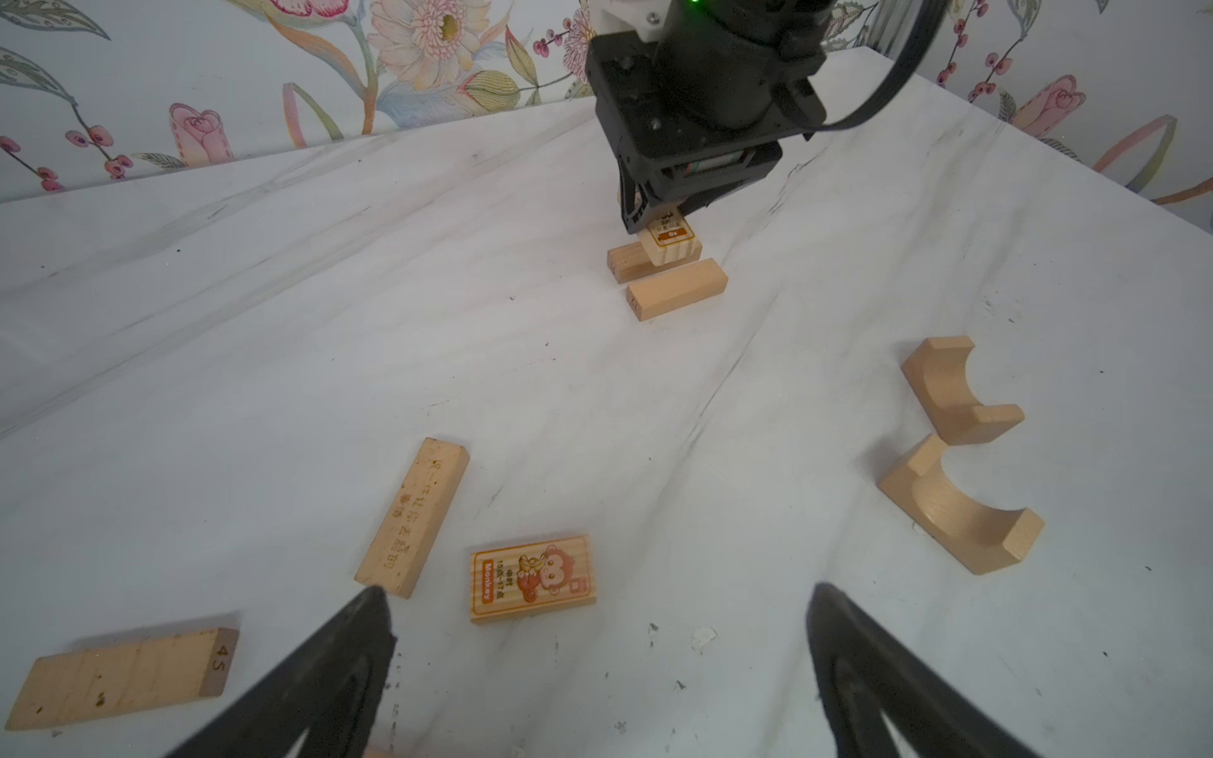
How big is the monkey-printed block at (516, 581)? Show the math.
Actual size ≈ 5.9 cm
Edges: (471, 589), (592, 568)
Size in the image = √((592 − 471)² + (589 − 568)²) = 123 px
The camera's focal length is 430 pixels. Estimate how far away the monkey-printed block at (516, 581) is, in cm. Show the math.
Distance = focal length × actual size ÷ size in the image = 430 × 5.9 ÷ 123 = 20.6 cm
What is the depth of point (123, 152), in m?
0.43
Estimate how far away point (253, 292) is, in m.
0.33
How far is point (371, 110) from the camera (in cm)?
49.4
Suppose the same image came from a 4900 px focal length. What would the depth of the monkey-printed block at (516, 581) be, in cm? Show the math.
Distance = focal length × actual size ÷ size in the image = 4900 × 5.9 ÷ 123 = 235.0 cm
